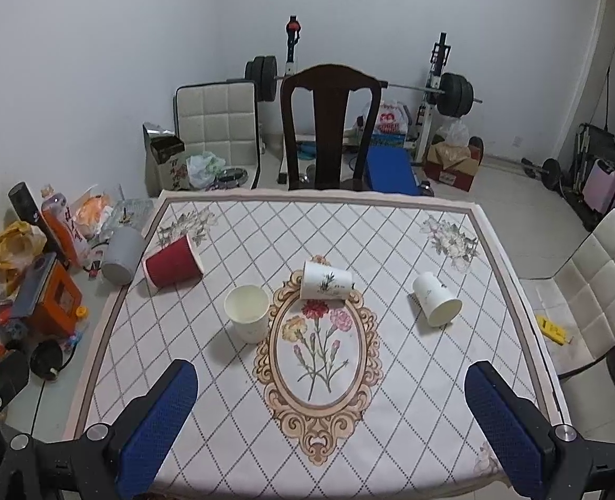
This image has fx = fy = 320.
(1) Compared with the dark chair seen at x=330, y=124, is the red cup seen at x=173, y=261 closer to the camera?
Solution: Yep
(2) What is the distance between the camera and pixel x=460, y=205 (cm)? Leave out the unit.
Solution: 86.2
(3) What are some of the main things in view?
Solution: Cups, a table with a patterned cloth, chairs, a barbell, boxes and bottles.
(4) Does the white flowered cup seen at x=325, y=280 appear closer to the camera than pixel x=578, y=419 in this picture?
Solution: Yep
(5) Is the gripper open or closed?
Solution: The gripper is open, with a wide gap between its two blue fingers.
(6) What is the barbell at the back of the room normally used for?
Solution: It is normally used for lifting weights as exercise.
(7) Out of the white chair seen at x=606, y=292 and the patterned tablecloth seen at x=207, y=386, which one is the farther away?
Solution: white chair
